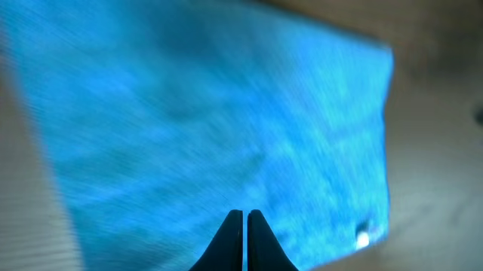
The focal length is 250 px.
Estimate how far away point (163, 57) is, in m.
0.176
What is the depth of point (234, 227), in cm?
7.6
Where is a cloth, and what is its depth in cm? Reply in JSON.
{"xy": [204, 102], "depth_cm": 19.2}
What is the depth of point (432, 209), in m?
0.316
